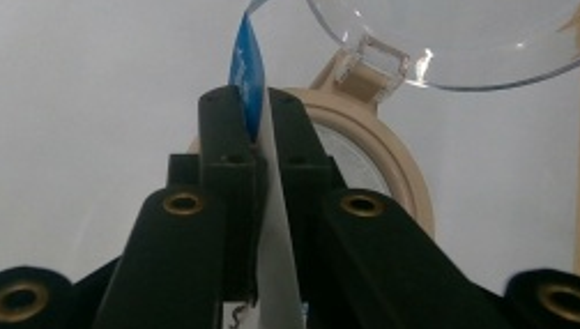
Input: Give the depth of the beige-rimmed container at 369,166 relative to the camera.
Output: Roughly 16.6 cm from the viewpoint.
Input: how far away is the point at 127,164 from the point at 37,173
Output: About 4.1 cm, straight-line.
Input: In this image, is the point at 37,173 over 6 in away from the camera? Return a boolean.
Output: true
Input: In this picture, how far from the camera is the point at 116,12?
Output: It's roughly 25.1 cm from the lens.
